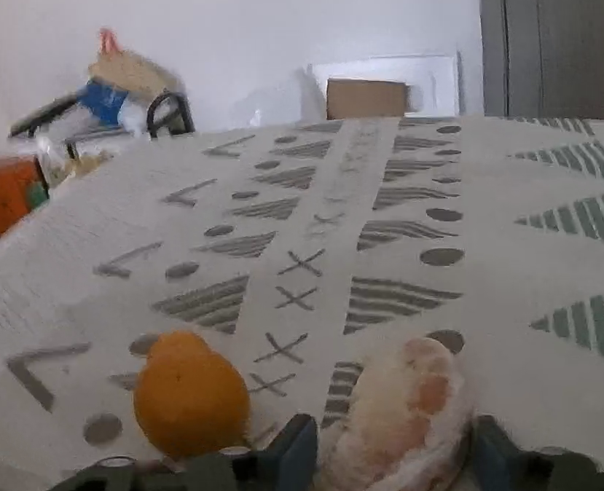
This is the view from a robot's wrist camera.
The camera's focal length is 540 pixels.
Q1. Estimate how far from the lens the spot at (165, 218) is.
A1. 13.5 in

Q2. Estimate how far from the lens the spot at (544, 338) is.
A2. 7.3 in

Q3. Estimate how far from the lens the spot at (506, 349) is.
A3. 7.3 in

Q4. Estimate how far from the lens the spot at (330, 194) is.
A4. 12.8 in

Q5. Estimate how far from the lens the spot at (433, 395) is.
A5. 6.2 in

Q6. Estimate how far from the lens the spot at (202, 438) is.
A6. 6.4 in

